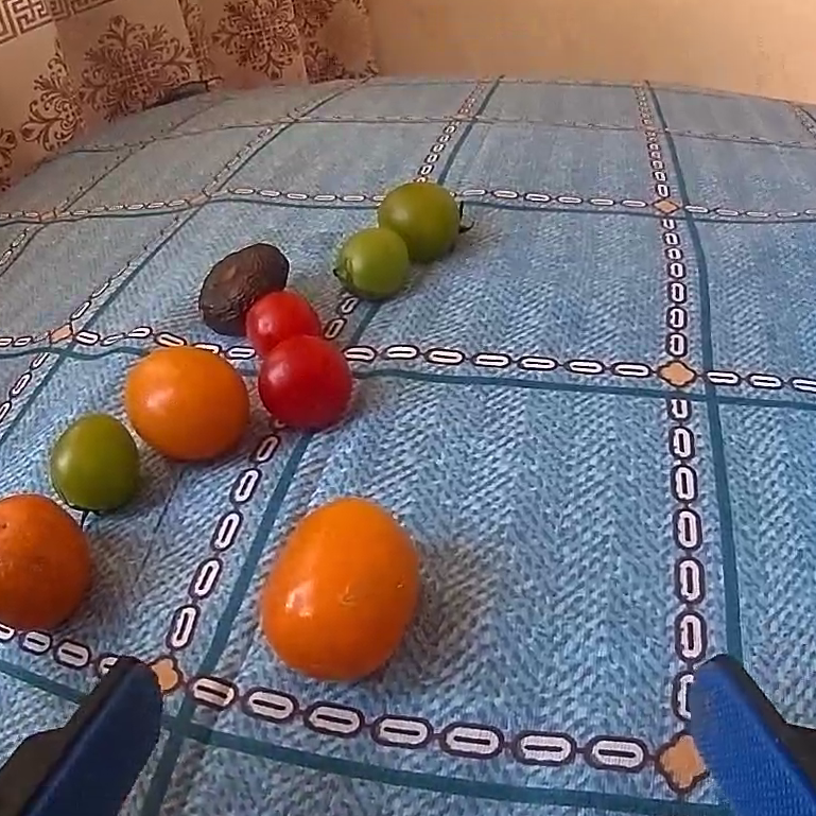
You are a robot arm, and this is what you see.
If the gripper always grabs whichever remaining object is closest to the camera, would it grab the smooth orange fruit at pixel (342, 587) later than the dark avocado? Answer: No
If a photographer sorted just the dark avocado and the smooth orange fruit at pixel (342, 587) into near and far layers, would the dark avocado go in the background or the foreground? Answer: The background
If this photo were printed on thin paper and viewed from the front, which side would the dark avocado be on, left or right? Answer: Left
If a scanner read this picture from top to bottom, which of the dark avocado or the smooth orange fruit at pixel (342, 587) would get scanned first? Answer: The dark avocado
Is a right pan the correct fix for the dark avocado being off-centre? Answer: No
